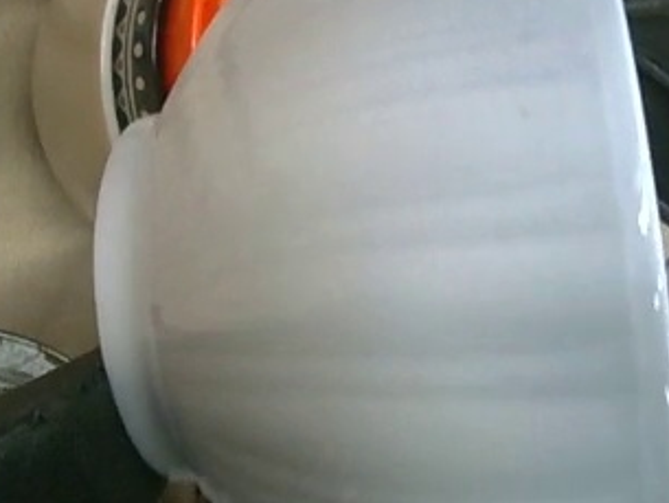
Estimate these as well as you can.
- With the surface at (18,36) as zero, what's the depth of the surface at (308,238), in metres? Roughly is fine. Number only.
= -0.19
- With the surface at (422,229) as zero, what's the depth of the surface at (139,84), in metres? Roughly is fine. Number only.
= 0.13
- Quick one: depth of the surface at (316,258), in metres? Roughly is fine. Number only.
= 0.09
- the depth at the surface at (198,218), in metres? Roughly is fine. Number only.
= 0.10
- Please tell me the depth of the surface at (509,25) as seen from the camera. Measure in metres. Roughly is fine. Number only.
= 0.09
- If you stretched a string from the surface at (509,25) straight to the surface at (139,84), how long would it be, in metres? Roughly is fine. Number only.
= 0.14
